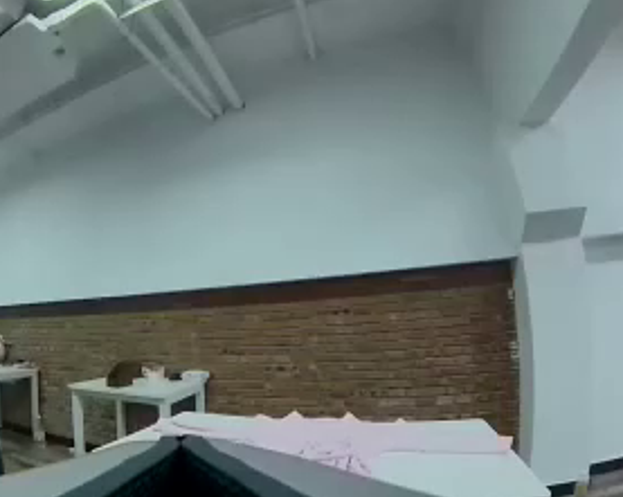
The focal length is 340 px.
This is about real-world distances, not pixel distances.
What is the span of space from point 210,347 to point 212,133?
5.384 ft

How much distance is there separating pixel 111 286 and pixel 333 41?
8.551 feet

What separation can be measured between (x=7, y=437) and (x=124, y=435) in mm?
1432

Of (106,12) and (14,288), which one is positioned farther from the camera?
(14,288)

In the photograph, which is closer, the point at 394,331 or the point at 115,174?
the point at 394,331

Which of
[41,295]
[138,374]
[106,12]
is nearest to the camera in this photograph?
[106,12]

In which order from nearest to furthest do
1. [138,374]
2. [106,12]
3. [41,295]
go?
1. [106,12]
2. [138,374]
3. [41,295]

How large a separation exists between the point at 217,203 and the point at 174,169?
49.9cm

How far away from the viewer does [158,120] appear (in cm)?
260.8

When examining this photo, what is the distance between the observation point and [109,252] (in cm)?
244.2

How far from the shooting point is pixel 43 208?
2.638 meters

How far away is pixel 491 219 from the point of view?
2168 millimetres

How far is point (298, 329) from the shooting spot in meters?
2.295

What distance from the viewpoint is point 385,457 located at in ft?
2.931

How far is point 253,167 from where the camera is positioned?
2.421 m

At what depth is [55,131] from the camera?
2591mm

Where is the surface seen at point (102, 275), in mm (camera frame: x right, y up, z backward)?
(-1693, -211, -2416)

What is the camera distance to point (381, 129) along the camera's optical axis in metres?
2.362

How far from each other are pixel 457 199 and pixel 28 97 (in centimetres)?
290.1

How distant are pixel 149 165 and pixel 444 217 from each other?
2191 mm

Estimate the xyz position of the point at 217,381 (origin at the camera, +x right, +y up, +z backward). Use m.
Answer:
(-0.635, -0.961, -2.273)

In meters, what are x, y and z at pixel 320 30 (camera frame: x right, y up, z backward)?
(0.154, 1.570, -2.360)

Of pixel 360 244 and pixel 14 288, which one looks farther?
pixel 14 288
